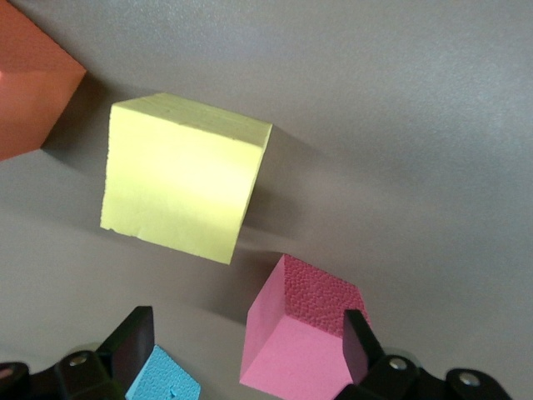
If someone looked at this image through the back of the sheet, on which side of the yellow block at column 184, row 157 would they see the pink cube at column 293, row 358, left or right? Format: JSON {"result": "left"}
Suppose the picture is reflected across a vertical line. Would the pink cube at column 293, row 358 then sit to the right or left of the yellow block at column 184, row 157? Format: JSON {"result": "left"}
